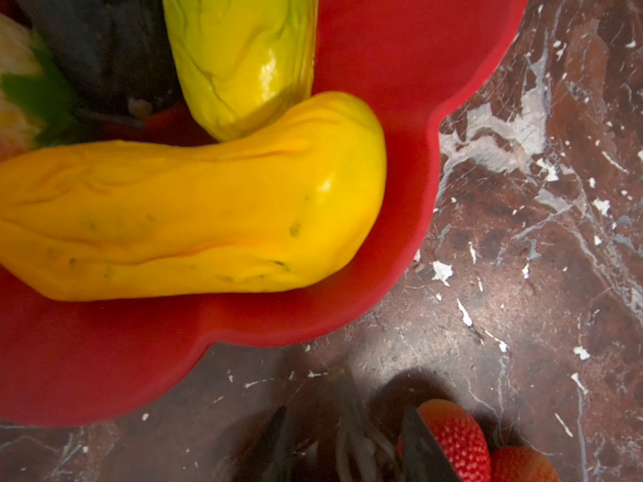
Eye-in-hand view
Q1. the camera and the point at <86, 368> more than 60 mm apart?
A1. Yep

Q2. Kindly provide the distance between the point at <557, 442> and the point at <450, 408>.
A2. Approx. 71 mm

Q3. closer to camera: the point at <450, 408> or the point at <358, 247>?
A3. The point at <358, 247>

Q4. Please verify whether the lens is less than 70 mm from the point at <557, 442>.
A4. Nope

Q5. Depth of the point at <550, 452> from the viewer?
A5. Approx. 143 mm

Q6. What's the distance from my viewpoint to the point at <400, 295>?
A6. Approx. 140 mm

